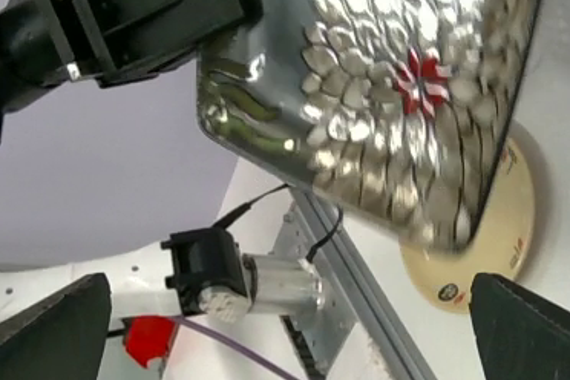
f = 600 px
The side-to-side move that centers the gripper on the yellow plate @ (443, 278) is 12cm to the right.
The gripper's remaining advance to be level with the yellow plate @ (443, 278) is 19cm.
